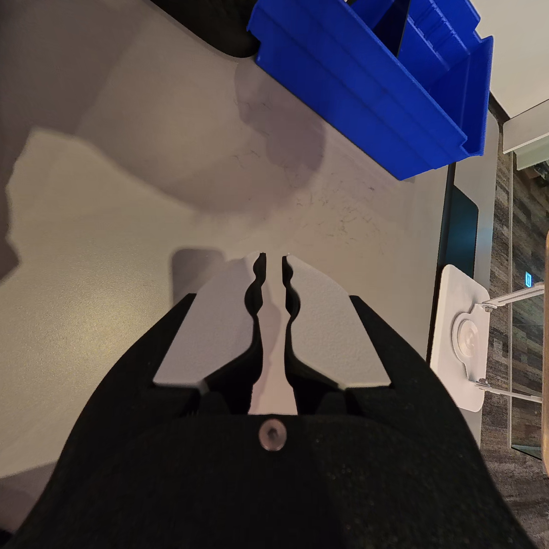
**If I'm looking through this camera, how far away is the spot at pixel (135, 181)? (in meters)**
0.201 m

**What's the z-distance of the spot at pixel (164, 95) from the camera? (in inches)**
8.6 in

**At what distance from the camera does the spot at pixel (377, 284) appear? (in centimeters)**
32.4 cm

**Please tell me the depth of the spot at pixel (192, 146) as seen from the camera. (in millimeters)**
226 mm

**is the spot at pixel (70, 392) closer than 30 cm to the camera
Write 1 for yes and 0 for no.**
1

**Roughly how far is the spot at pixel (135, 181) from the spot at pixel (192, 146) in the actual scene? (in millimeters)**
65 mm

